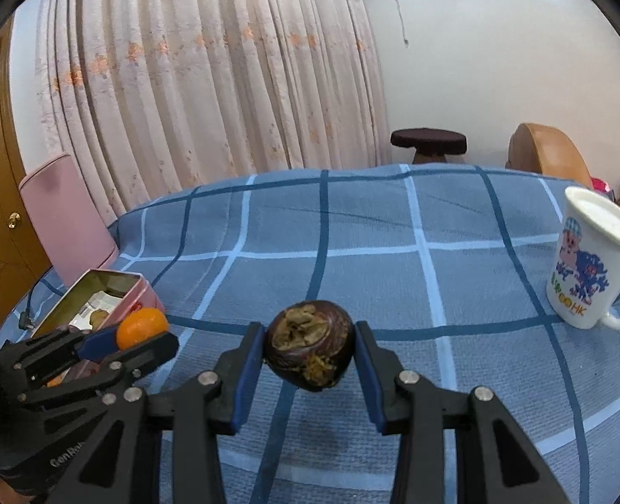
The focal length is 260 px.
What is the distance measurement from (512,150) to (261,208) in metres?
1.883

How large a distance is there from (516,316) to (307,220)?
0.243 metres

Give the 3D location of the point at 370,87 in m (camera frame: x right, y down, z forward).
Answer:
(0.520, -1.418, 1.858)

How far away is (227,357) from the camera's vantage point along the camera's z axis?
0.087m

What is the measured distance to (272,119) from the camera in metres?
1.236

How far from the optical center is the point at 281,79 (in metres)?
1.223

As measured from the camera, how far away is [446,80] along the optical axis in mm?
1641

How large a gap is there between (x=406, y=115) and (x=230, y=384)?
2561mm

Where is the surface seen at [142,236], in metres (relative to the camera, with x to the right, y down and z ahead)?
(-0.287, -0.029, 0.377)

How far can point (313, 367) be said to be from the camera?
9.5cm

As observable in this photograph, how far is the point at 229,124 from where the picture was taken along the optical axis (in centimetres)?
113.5

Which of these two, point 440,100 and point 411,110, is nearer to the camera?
point 440,100

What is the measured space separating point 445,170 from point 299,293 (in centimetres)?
22.9

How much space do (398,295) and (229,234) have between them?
22.4cm

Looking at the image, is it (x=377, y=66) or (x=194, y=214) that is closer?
(x=194, y=214)

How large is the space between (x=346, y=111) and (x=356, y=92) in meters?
0.212

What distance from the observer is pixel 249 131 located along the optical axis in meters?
1.240

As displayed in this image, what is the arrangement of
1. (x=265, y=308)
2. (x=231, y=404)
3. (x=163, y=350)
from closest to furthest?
(x=231, y=404) → (x=163, y=350) → (x=265, y=308)

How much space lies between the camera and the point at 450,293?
7.50 inches

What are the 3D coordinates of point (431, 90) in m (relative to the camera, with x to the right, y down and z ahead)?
(1.084, -1.456, 1.783)

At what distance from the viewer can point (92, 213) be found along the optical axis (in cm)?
32.8

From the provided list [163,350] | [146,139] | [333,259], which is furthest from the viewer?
[146,139]

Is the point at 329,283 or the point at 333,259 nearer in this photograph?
the point at 329,283
